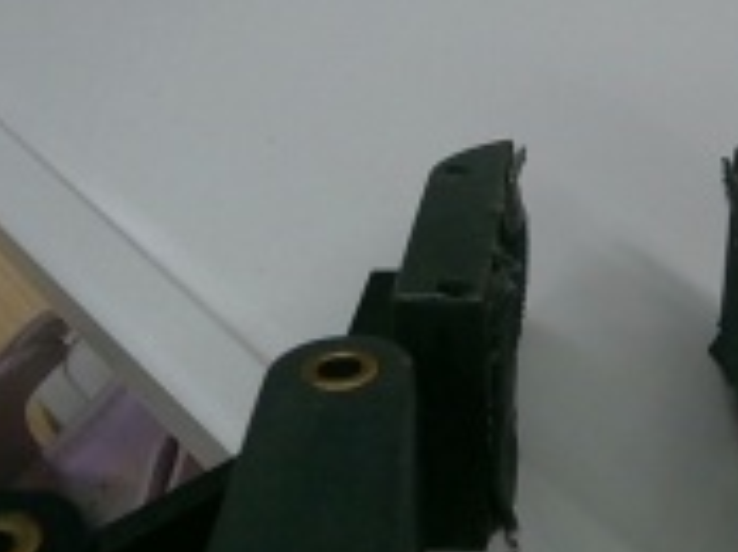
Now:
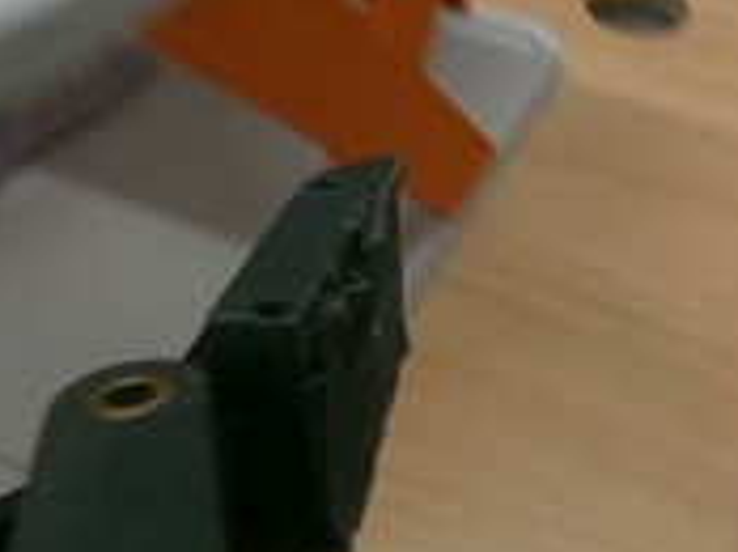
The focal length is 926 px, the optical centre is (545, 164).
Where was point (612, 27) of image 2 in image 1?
out of view
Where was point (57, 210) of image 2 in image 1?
hidden
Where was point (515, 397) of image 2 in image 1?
out of view
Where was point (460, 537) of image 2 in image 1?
out of view
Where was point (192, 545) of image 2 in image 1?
on the gripper
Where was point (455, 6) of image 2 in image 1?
out of view
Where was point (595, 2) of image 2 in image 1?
out of view
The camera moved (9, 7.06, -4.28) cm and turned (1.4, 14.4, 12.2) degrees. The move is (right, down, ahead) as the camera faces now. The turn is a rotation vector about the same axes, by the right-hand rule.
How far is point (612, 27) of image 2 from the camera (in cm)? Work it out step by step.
In image 1: out of view, so can't triangulate
Depth: about 42.3 cm
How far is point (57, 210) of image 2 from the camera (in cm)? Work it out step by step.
In image 1: hidden, so can't triangulate
Depth: about 31.2 cm
